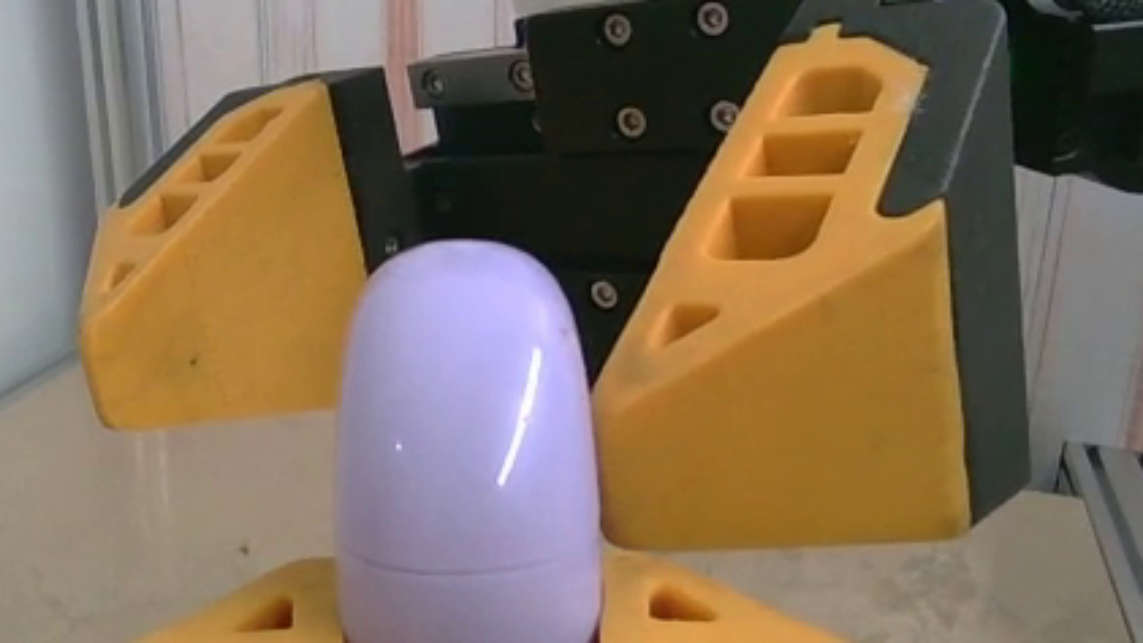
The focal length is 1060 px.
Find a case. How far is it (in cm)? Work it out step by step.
Pixel: (468, 503)
Edge pixels: (338, 541), (599, 525)
Apparent size = sqrt((599 - 338)^2 + (541 - 525)^2) = 261 px
Physical size: about 1.9 cm
Distance = focal length * physical size / apparent size = 1060 * 1.9 / 261 = 7.7 cm
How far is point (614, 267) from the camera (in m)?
0.18
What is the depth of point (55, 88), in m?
0.90
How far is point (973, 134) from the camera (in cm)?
10.4
